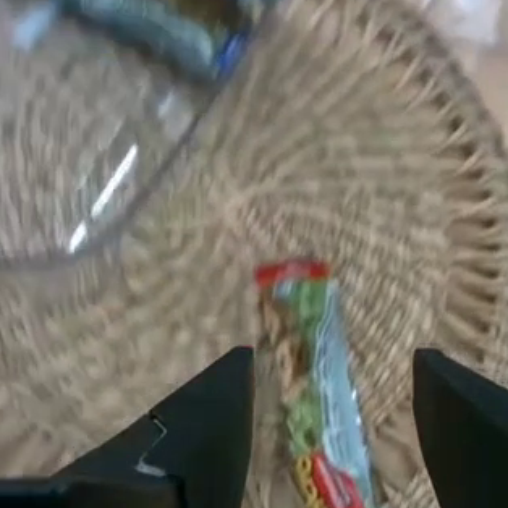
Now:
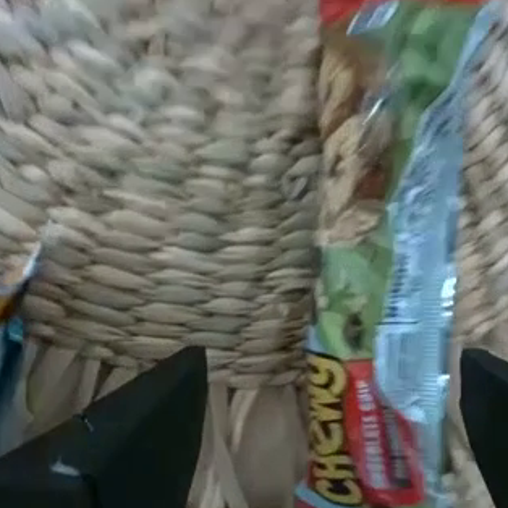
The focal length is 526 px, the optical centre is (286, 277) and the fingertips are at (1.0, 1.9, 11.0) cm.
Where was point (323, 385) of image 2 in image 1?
[302, 468]
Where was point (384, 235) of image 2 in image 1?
[313, 387]
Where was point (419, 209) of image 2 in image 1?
[328, 368]
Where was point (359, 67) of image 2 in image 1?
[282, 311]
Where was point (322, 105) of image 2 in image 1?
[269, 333]
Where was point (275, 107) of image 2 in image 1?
[247, 333]
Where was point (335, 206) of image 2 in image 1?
[286, 384]
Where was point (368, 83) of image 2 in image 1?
[288, 318]
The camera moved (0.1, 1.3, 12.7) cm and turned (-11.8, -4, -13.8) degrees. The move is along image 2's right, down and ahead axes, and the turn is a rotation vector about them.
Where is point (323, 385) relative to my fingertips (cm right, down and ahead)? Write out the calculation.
In image 1: (302, 468)
Lens distortion: small
With the camera's turn undone = (302, 468) rotated by (11.8, 4, 13.8) degrees = (306, 356)
Parallax in y = 356 - 385 = -29 px
Pixels from centre = 356 - 277 = 79 px
Depth = (focal length * move down - pixels from centre * move ahead) / parallax = (526 * 1.3 - 79 * 12.7) / (-29) = (683.8 - 1003.3) / (-29) = -319.5 / (-29) = 11.0 cm
Right of the camera = (x - centre x) * depth / focal length = (323 - 286) * 11.0 / 526 = 0.8 cm
Down from the camera = (y - centre y) * depth / focal length = (385 - 277) * 11.0 / 526 = 2.3 cm
Offset = (right, down, depth) - fingertips = (0.8, 2.3, 11.0) - (1.0, 1.9, 11.0) = (-0.2, 0.4, 0.0) cm
Between the fingers? yes
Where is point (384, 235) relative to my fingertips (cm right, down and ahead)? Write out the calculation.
In image 1: (313, 387)
Lens distortion: small
With the camera's turn undone = (313, 387) rotated by (11.8, 4, 13.8) degrees = (335, 286)
Parallax in y = 286 - 235 = 51 px
Pixels from centre = 286 - 277 = 9 px
Depth = (focal length * move down - pixels from centre * move ahead) / parallax = (526 * 1.3 - 9 * 12.7) / 51 = (683.8 - 114.3) / 51 = 569.5 / 51 = 11.2 cm
Right of the camera = (x - centre x) * depth / focal length = (384 - 286) * 11.2 / 526 = 2.1 cm
Down from the camera = (y - centre y) * depth / focal length = (235 - 277) * 11.2 / 526 = -0.9 cm
Offset = (right, down, depth) - fingertips = (2.1, -0.9, 11.2) - (1.0, 1.9, 11.0) = (1.1, -2.8, 0.2) cm
Between the fingers? no
